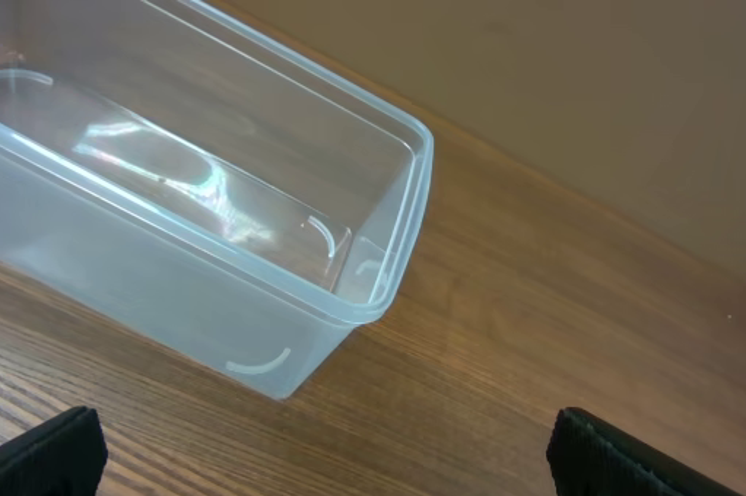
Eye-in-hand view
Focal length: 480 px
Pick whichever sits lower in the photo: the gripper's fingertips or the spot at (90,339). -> the gripper's fingertips
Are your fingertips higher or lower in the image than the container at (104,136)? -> lower
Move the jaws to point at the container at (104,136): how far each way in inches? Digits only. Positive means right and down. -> [-6.4, -0.3]
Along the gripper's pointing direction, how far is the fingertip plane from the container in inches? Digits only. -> 10.6
